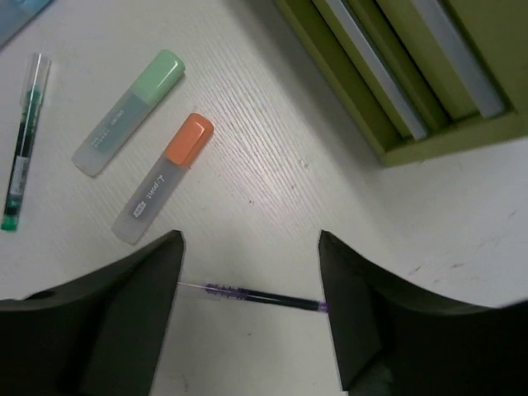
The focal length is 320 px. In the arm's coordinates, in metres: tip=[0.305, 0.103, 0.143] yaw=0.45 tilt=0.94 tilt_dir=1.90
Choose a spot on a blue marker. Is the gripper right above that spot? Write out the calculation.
Blue marker: at (17, 12)
Spot straight below the gripper: (233, 228)
Gap right in the picture ≈ -0.169 m
Gap up in the picture ≈ 0.166 m
Picture right, in the arm's axes = (cos(yaw), sin(yaw)) = (cos(0.45), sin(0.45)) = (0.900, 0.435)
Picture up, in the arm's axes = (-sin(yaw), cos(yaw)) = (-0.435, 0.900)
Move = gap right × picture right + gap up × picture up = -0.169 × (0.900, 0.435) + 0.166 × (-0.435, 0.900) = (-0.224, 0.076) m
New position = tip + move = (0.305, 0.103) + (-0.224, 0.076) = (0.081, 0.179) m
Length of the move = √((-0.224)² + 0.076²) = 0.237 m
Lined up (within 0.02 m)? 0.237 ≥ 0.02, so no
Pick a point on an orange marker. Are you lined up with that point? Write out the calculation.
Orange marker: at (133, 222)
Spot straight below the gripper: (233, 228)
Gap right in the picture ≈ -0.081 m
Gap up in the picture ≈ 0.005 m
Picture right, in the arm's axes = (cos(yaw), sin(yaw)) = (cos(0.45), sin(0.45)) = (0.900, 0.435)
Picture up, in the arm's axes = (-sin(yaw), cos(yaw)) = (-0.435, 0.900)
Move = gap right × picture right + gap up × picture up = -0.081 × (0.900, 0.435) + 0.005 × (-0.435, 0.900) = (-0.075, -0.031) m
New position = tip + move = (0.305, 0.103) + (-0.075, -0.031) = (0.230, 0.072) m
Length of the move = √((-0.075)² + (-0.031)²) = 0.081 m
Lined up (within 0.02 m)? 0.081 ≥ 0.02, so no
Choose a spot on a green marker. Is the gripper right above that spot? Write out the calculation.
Green marker: at (31, 98)
Spot straight below the gripper: (233, 228)
Gap right in the picture ≈ -0.163 m
Gap up in the picture ≈ 0.103 m
Picture right, in the arm's axes = (cos(yaw), sin(yaw)) = (cos(0.45), sin(0.45)) = (0.900, 0.435)
Picture up, in the arm's axes = (-sin(yaw), cos(yaw)) = (-0.435, 0.900)
Move = gap right × picture right + gap up × picture up = -0.163 × (0.900, 0.435) + 0.103 × (-0.435, 0.900) = (-0.192, 0.022) m
New position = tip + move = (0.305, 0.103) + (-0.192, 0.022) = (0.113, 0.125) m
Length of the move = √((-0.192)² + 0.022²) = 0.193 m
Lined up (within 0.02 m)? 0.193 ≥ 0.02, so no
